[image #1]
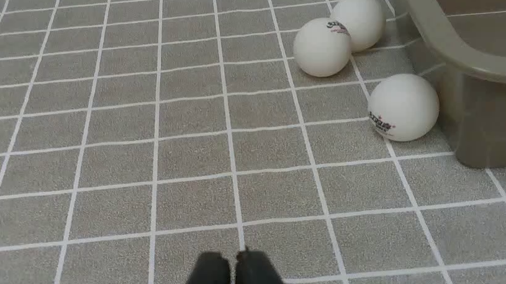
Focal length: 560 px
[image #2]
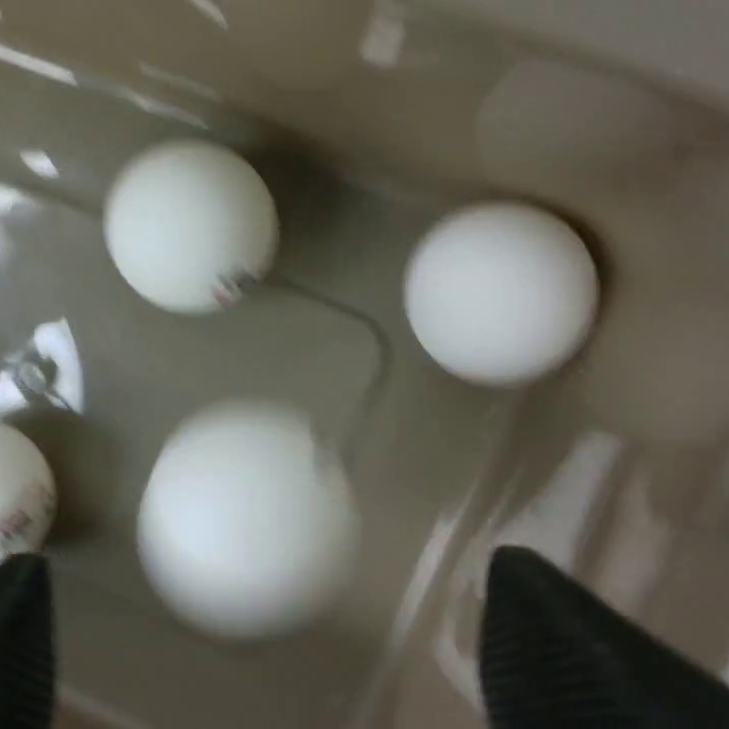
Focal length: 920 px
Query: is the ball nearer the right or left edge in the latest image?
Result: left
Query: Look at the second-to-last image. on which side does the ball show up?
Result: right
